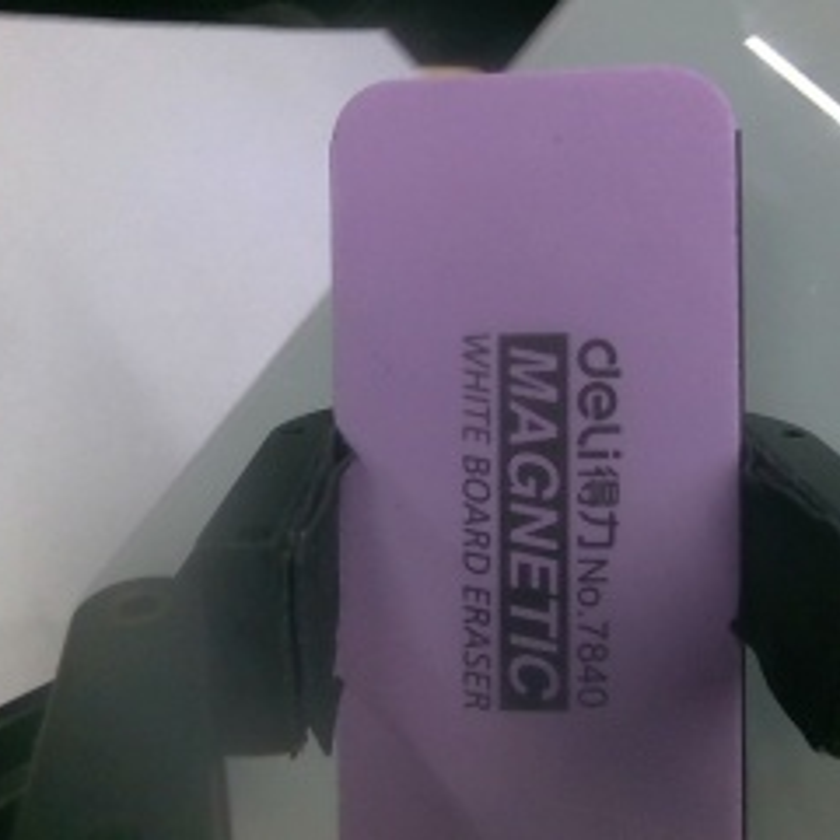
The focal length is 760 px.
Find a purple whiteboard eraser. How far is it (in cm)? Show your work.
Position in the image: (533, 190)
Opposite edges: (355, 454), (736, 454)
Apparent span = 736 - 355 = 381 px
Physical span ≈ 4.1 cm
Distance from the camera = focal length × physical span / apparent span = 760 × 4.1 / 381 = 8.2 cm
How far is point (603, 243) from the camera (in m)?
0.082
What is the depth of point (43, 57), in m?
0.340
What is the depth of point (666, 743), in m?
0.078
